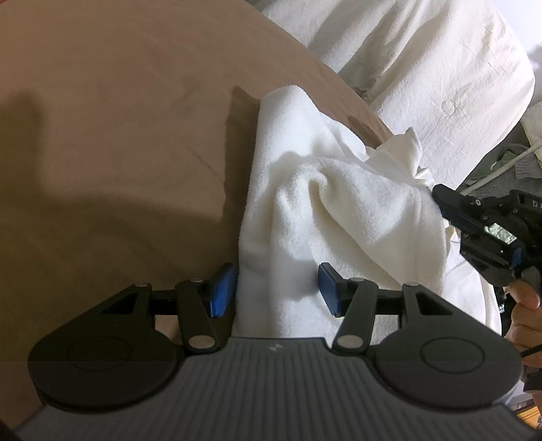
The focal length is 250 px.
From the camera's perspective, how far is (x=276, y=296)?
0.430ft

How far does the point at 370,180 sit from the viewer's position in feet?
0.56

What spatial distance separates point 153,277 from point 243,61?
25.6 centimetres

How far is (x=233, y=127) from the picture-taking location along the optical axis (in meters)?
0.20

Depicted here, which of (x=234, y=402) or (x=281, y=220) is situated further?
(x=281, y=220)

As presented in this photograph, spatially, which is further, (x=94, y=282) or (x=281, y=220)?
(x=281, y=220)

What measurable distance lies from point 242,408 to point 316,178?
5.62 inches

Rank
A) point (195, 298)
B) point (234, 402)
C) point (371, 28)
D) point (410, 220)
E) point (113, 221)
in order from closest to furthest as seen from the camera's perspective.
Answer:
point (234, 402) → point (195, 298) → point (113, 221) → point (410, 220) → point (371, 28)

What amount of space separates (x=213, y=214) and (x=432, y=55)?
23.51 inches

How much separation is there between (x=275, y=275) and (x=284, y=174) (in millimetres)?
73

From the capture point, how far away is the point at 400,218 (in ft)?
0.56

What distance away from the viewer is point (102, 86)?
141 mm

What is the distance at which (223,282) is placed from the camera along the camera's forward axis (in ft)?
0.39

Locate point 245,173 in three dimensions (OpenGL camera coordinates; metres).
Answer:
(-0.023, 0.040, -0.193)

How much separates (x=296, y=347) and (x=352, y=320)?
23 mm

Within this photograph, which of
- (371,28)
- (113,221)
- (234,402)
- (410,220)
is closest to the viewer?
(234,402)

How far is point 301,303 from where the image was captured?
13.5 cm

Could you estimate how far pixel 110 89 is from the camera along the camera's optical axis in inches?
5.74

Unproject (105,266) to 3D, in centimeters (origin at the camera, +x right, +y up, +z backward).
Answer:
(-9.1, -2.3, -11.4)

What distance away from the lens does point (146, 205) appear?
139mm

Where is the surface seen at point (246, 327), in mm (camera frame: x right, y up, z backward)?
(-17, -59, -137)

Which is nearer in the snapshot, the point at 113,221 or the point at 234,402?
the point at 234,402

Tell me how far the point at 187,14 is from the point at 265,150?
0.846 ft
